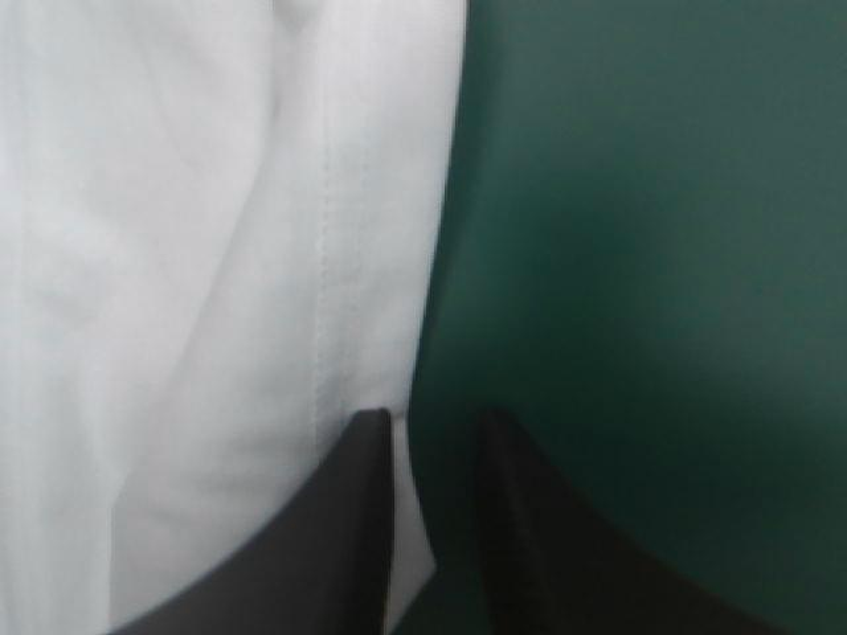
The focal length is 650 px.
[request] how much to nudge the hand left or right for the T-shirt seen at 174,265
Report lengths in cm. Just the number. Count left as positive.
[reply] 5.0
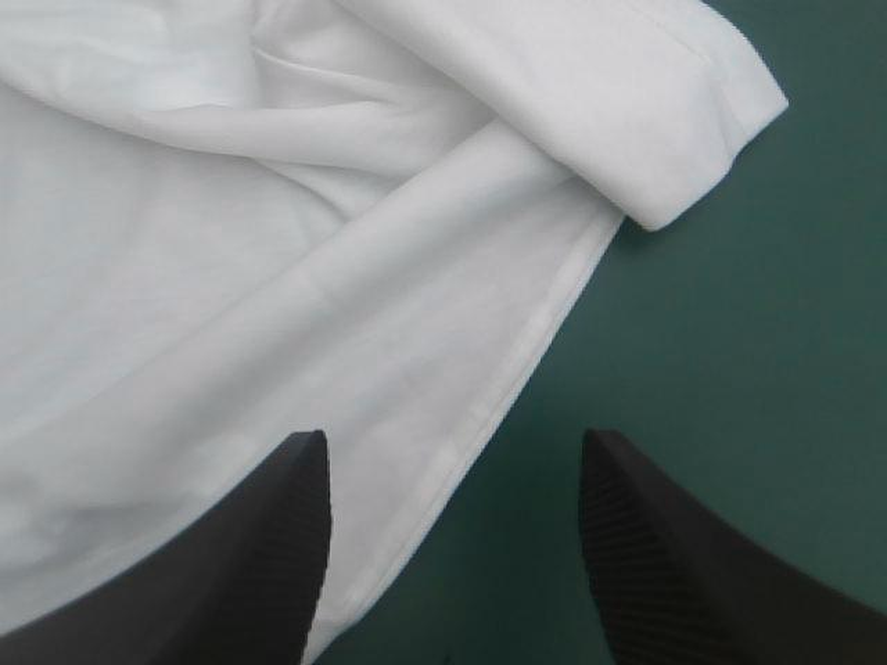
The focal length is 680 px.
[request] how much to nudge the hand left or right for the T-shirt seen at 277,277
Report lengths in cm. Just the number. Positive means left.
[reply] 5.9
